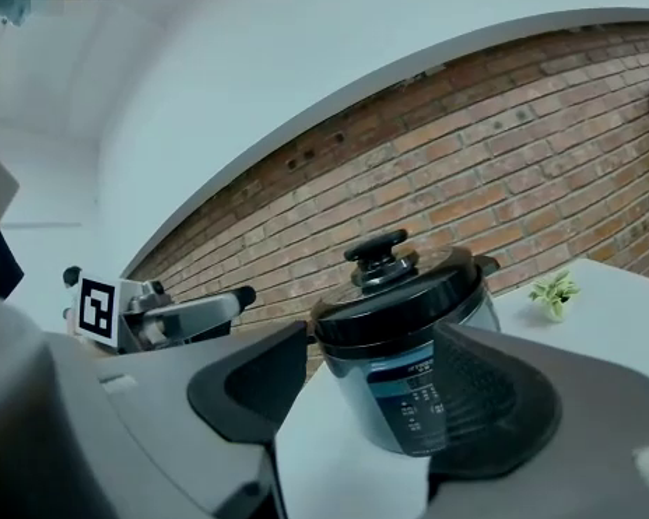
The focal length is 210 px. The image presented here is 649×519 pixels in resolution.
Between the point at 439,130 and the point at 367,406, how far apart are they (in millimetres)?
638

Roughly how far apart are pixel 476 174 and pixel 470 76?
31.2 cm

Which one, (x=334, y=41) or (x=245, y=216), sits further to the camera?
(x=245, y=216)

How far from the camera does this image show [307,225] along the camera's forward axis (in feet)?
2.315

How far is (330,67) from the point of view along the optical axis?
430mm

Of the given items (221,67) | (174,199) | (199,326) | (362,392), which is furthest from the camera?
(174,199)

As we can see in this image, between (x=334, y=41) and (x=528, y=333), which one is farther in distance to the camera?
(x=334, y=41)

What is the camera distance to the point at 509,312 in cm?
38.0

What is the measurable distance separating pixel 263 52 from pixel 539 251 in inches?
42.21

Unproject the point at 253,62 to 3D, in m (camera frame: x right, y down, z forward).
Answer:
(-0.279, -0.656, 0.538)

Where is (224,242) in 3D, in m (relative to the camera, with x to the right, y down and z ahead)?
(-0.439, -0.063, 0.910)

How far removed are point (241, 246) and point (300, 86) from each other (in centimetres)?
63.2

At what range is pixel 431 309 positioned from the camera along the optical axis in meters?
0.184

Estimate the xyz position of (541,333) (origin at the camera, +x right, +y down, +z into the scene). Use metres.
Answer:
(0.387, 0.160, 0.265)

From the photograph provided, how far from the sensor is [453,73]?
0.395 m

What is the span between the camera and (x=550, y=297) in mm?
245

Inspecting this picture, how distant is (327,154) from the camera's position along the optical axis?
627 mm

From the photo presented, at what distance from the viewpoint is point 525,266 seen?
0.426 m

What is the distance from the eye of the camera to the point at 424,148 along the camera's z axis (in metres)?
0.493

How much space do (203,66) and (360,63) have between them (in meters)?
0.782

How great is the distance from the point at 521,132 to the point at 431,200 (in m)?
0.336

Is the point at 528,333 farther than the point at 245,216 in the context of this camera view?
No

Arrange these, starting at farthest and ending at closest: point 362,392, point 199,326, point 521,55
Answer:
point 521,55
point 362,392
point 199,326
